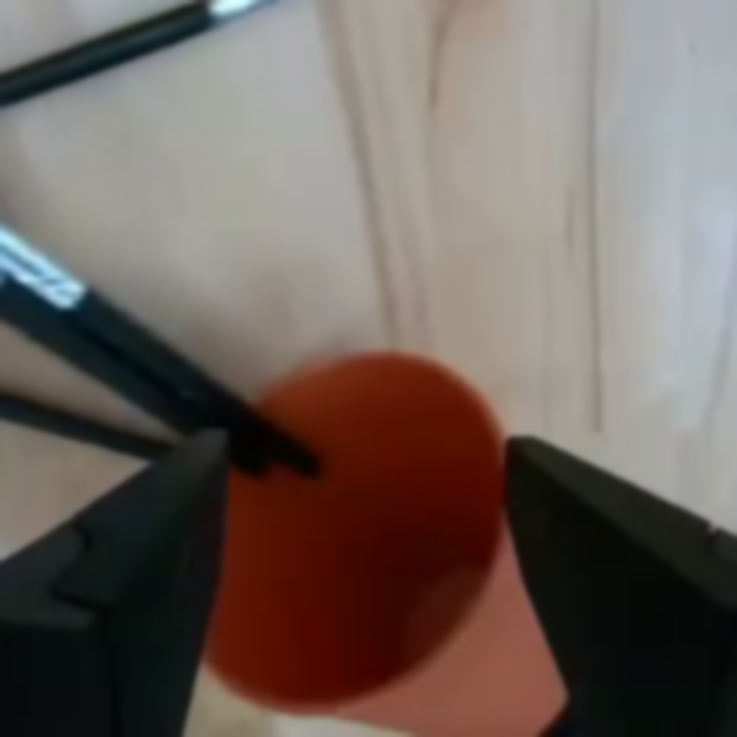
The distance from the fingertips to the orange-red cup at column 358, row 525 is 9.0cm.
